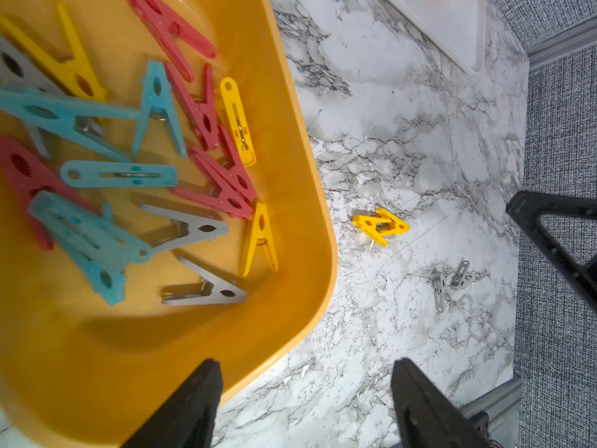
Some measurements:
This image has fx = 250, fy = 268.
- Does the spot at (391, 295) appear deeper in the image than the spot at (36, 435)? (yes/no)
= Yes.
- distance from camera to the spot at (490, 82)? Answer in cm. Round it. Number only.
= 46
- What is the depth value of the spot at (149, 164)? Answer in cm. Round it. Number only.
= 15
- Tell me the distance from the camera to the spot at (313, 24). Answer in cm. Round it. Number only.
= 24
